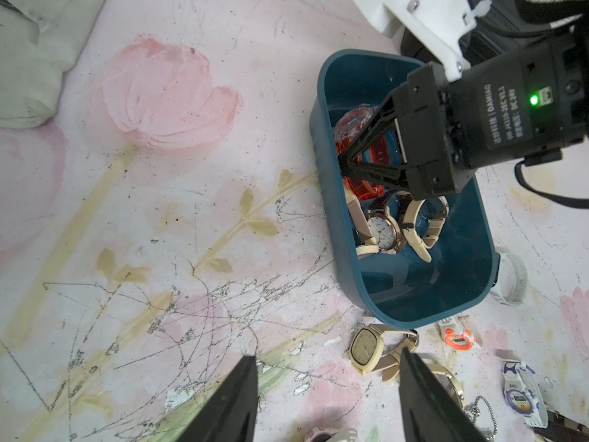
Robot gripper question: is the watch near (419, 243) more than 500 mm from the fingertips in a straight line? no
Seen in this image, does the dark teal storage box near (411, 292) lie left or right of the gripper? right
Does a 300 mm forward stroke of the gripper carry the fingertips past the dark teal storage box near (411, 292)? yes
